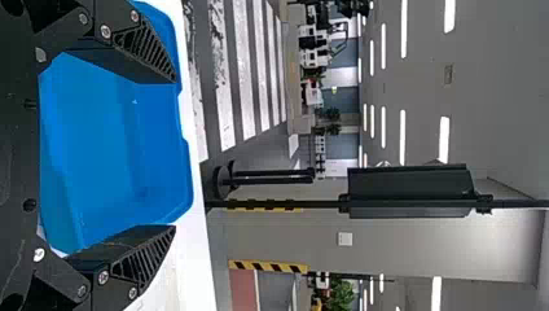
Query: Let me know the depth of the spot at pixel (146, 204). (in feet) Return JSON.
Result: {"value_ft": 1.5}
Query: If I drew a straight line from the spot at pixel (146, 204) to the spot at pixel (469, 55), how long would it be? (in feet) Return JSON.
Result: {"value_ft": 13.4}
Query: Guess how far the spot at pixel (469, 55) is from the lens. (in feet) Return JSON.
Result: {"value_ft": 11.0}
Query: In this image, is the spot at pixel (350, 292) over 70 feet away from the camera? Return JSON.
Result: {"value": false}
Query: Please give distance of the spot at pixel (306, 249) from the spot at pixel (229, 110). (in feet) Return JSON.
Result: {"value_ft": 5.3}
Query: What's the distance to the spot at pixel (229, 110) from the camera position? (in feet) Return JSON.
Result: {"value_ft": 9.9}
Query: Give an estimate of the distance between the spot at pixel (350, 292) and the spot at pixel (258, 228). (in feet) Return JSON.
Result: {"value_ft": 29.4}
